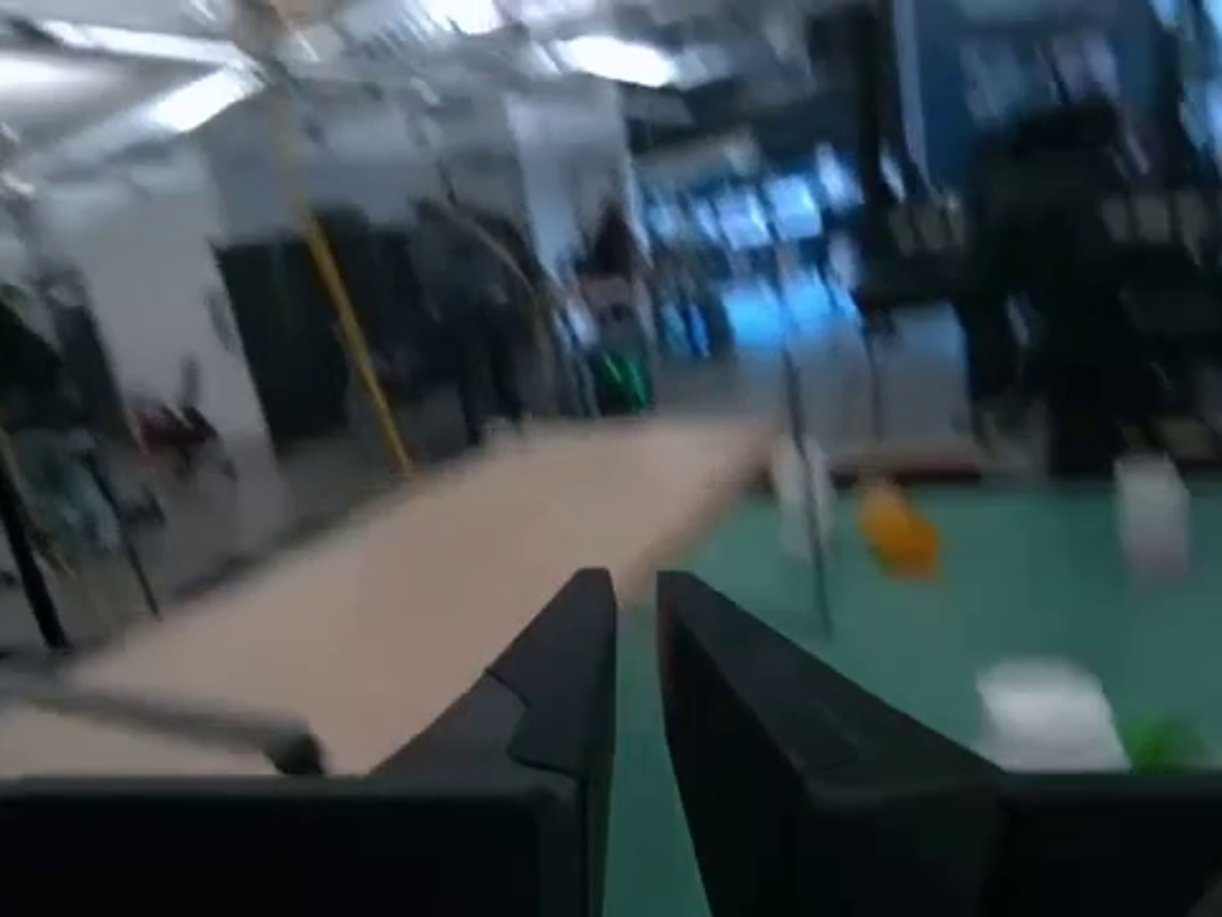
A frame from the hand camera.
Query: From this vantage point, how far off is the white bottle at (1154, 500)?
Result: Depth: 51.1 centimeters.
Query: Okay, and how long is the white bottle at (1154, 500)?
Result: It's 7.6 centimeters long.
